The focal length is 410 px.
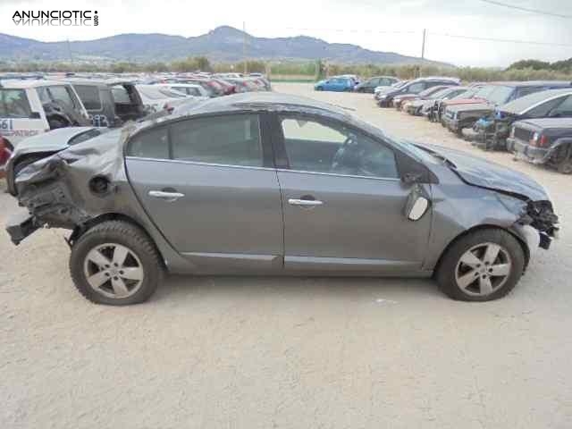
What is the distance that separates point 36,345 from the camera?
9.32 ft

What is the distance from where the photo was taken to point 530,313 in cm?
329

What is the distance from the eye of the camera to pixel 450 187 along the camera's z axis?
3.23 m

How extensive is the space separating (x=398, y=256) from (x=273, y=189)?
1129 millimetres

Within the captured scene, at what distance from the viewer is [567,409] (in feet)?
7.72

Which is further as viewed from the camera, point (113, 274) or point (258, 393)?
point (113, 274)

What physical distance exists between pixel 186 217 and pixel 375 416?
6.19ft

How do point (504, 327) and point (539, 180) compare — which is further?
point (539, 180)

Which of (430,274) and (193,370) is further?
(430,274)

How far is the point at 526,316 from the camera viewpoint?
3.24m

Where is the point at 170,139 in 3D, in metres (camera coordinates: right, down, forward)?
(-0.91, -0.58, 3.21)

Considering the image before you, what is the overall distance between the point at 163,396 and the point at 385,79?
34585 millimetres

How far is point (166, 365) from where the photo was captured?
2664mm

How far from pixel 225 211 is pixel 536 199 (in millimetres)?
2619

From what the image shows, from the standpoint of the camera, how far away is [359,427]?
2225 mm

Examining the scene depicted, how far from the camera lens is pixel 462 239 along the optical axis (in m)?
3.27

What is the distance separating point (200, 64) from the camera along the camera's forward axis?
182ft

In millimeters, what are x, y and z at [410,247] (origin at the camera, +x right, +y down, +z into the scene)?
(984, 257, 3242)

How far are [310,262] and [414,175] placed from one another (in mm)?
1049

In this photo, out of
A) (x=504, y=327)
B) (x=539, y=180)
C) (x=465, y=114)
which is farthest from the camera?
(x=465, y=114)

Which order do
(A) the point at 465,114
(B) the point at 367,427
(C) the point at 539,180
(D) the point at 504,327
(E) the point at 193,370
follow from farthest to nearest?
(A) the point at 465,114, (C) the point at 539,180, (D) the point at 504,327, (E) the point at 193,370, (B) the point at 367,427

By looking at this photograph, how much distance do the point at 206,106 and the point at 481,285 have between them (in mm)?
2719

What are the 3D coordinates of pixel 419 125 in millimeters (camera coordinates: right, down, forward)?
(5119, -3407, 15742)
